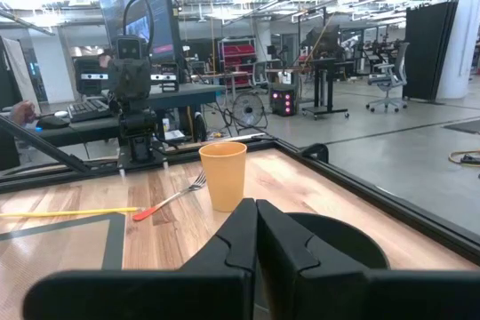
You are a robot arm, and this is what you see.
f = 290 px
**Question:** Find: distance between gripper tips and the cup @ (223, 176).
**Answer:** 36.7 cm in a straight line.

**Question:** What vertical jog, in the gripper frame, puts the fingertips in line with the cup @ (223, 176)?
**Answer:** The gripper should go 13.2 cm down.

